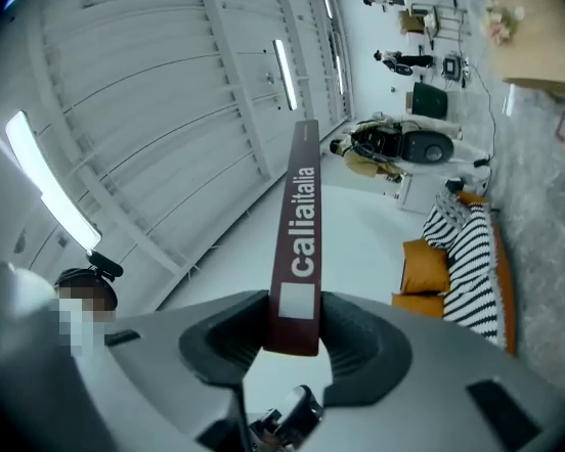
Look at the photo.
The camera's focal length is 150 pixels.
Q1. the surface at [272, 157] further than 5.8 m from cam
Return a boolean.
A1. false

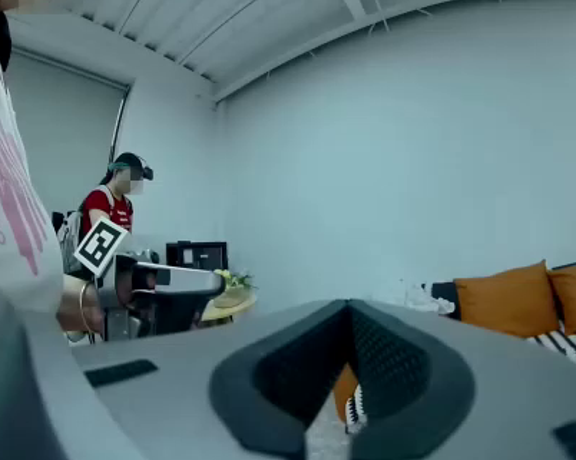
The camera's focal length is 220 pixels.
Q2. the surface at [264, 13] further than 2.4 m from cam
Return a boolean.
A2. false

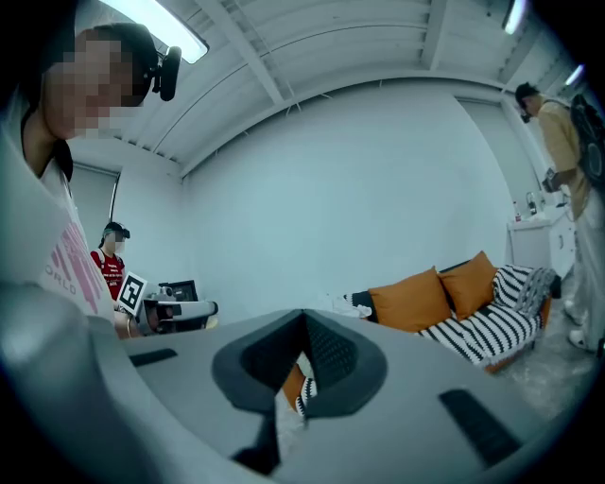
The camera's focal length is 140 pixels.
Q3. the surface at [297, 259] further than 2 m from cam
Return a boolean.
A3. false

